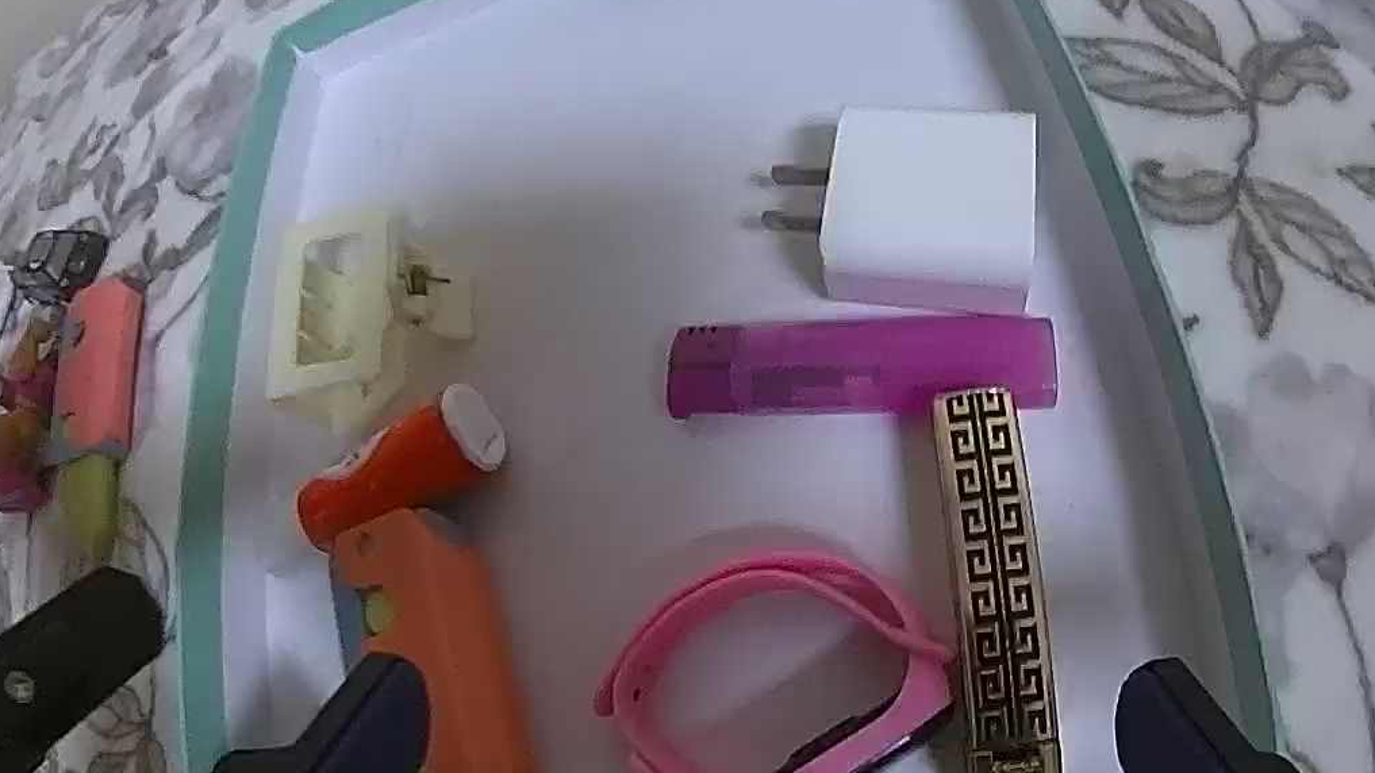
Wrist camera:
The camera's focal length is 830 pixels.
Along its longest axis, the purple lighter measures 8.0 cm.
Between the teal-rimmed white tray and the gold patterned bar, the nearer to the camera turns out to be the gold patterned bar.
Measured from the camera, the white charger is 15.5 cm away.
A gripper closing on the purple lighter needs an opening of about 1.9 cm.
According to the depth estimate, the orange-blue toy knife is 15.4 cm from the camera.
